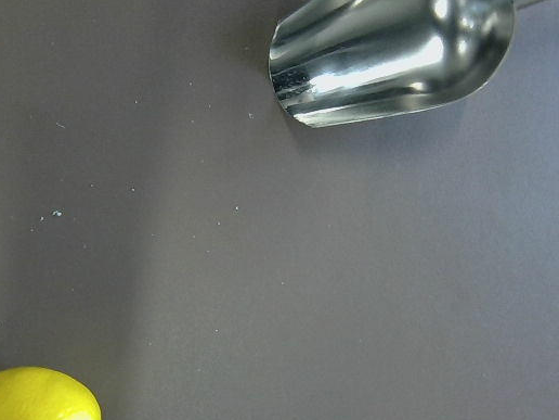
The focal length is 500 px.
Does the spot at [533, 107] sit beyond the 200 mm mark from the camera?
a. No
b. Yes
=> b
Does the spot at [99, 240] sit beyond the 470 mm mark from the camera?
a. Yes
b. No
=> b
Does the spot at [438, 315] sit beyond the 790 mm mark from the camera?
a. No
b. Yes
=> a
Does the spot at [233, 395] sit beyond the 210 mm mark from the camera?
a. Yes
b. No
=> a
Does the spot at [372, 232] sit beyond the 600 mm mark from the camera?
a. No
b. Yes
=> a
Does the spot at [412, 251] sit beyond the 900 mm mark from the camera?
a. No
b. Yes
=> a
